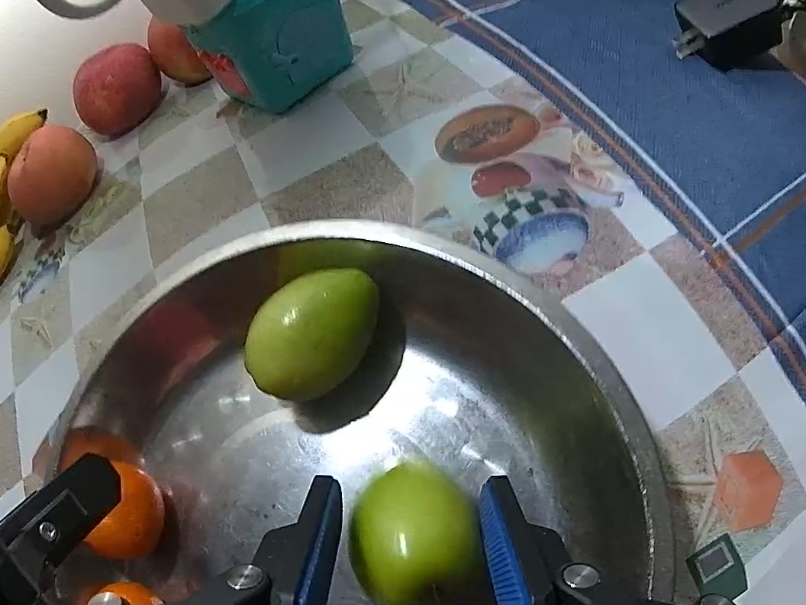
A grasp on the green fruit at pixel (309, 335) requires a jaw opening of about 4.0 cm.
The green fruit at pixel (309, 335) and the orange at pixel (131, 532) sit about 10.3 cm from each other.
